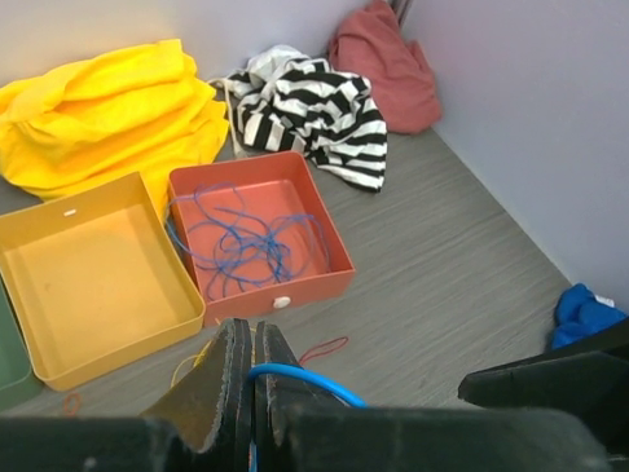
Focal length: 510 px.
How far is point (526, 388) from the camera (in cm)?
24.6
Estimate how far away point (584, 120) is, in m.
0.66
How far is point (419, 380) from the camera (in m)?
0.61
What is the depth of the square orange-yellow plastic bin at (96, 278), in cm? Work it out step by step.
Real size ≈ 20.5 cm
Edge pixels: (68, 196), (127, 362)
Size in pixels = √((127 - 68)² + (362 - 196)²) = 176 px
Depth = focal length · real size / size in pixels = 510 · 20.5 / 176 = 59.4 cm
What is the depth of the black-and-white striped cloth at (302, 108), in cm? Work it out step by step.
Real size ≈ 26.6 cm
Edge pixels: (224, 80), (386, 139)
Size in pixels = √((386 - 224)² + (139 - 80)²) = 172 px
Depth = focal length · real size / size in pixels = 510 · 26.6 / 172 = 78.9 cm
